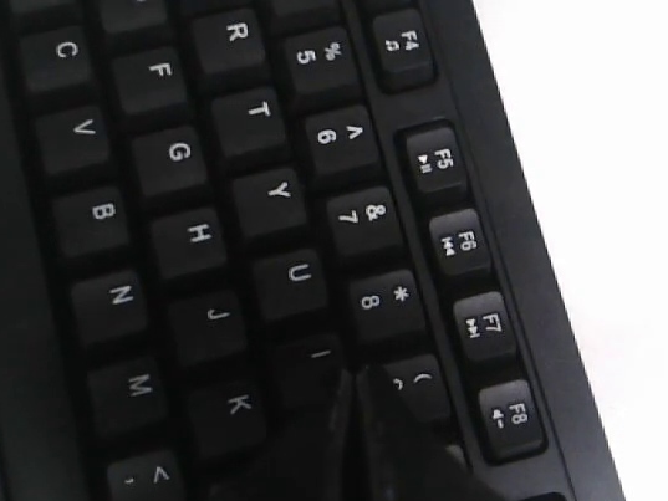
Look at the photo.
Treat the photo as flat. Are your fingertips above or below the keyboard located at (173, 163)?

In the photo, the fingertips are below the keyboard located at (173, 163).

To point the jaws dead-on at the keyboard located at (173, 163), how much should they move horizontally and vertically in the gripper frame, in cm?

The gripper should go 3.8 cm to the left and 4.9 cm up.

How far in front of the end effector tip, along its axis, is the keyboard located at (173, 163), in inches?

About 1.3 in along the axis.

